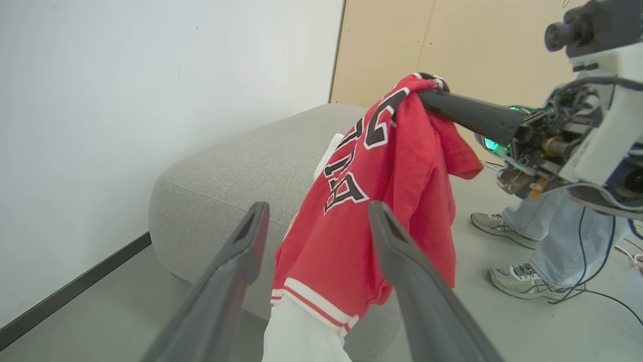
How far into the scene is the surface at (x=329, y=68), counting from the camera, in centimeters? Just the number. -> 172.0
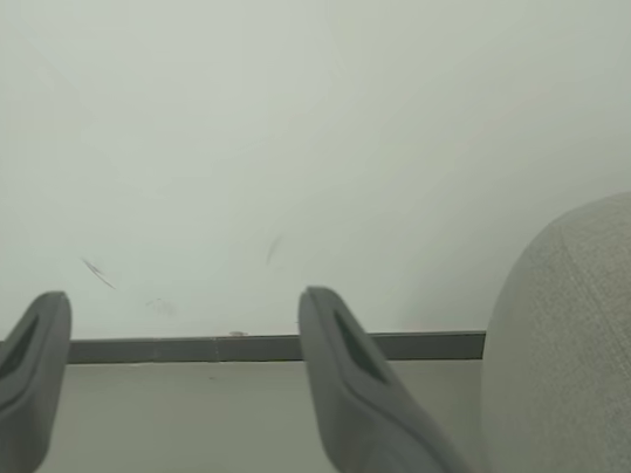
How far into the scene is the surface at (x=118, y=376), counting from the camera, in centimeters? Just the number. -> 85.3
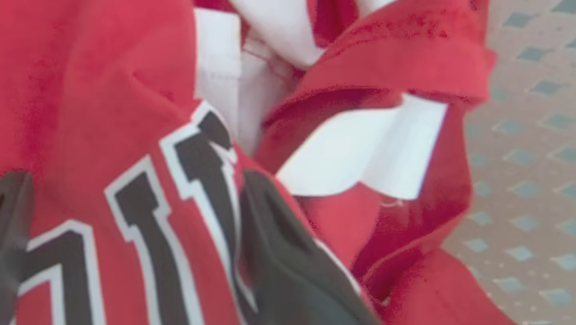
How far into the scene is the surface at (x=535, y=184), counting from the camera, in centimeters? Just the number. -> 19.1
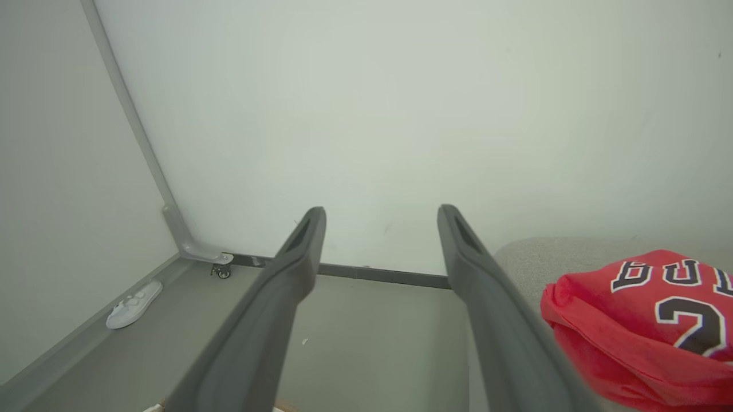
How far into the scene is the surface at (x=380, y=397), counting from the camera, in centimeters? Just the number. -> 57.8
